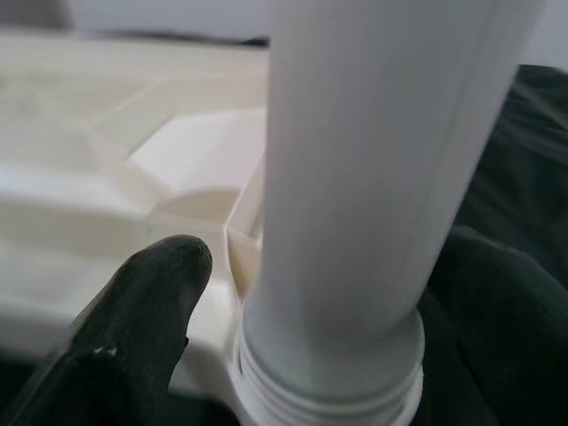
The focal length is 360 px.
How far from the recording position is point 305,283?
6.7 centimetres

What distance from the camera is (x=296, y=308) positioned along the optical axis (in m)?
0.072

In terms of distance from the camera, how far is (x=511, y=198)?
24.9 cm

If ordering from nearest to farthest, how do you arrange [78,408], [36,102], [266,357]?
1. [78,408]
2. [266,357]
3. [36,102]

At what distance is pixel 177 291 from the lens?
72mm

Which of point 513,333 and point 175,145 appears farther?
point 175,145

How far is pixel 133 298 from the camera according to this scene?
63 mm

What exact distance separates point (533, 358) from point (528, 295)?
0.40 inches

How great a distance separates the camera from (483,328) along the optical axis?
0.220 feet

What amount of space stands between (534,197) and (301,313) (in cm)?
25.2

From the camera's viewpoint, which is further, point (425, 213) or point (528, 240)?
point (528, 240)

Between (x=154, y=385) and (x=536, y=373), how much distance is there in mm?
62

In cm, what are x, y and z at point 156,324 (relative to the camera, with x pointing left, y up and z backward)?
(2.3, -2.0, -6.4)

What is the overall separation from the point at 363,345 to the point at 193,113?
273mm

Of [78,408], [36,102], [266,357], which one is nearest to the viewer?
[78,408]

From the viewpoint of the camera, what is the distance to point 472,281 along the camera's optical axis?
0.071 m

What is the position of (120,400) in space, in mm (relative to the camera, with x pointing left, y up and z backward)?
(25, -30, -55)

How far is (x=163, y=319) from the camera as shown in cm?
6.6

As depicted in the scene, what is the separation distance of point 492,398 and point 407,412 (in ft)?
0.081

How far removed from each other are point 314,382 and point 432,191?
0.152 feet

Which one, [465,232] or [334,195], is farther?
[465,232]

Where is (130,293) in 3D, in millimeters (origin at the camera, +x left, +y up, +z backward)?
(27, -15, -64)

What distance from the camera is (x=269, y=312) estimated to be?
79 millimetres
